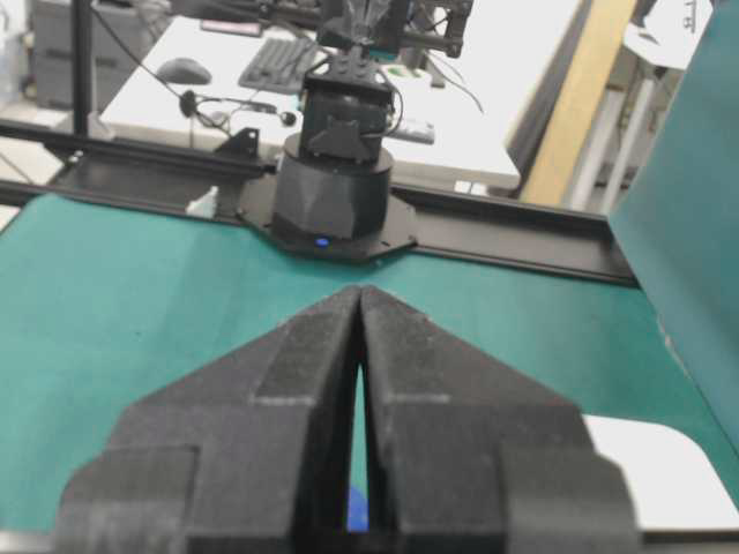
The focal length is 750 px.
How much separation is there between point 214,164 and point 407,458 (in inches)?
34.05

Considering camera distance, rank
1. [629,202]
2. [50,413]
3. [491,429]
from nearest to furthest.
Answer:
[491,429]
[50,413]
[629,202]

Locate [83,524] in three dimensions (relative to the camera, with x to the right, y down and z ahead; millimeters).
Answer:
(-30, 25, 79)

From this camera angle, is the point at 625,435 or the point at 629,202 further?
the point at 629,202

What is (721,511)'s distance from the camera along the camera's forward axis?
20.58 inches

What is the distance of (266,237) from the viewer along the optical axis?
0.760 m

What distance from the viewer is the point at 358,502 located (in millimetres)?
474

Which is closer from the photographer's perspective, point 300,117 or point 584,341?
point 584,341

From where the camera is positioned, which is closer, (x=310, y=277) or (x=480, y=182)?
(x=310, y=277)

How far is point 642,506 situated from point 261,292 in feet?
1.210

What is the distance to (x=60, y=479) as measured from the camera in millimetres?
470

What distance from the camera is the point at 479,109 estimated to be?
4.751ft

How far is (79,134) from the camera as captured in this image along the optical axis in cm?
91.2

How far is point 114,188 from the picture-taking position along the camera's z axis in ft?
2.710

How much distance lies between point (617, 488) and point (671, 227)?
29.72 inches

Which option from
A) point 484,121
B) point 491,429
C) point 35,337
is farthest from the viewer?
point 484,121

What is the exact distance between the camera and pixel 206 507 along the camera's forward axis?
0.256 ft

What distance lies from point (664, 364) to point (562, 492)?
27.50 inches

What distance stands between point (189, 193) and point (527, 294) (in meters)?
0.392

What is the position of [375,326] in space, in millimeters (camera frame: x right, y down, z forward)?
(2, 6, 126)

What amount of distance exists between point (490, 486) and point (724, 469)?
1.974 ft

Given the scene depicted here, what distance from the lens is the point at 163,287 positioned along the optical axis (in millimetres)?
674

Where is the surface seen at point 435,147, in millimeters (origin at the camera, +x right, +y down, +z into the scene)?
(118, -234, 1244)
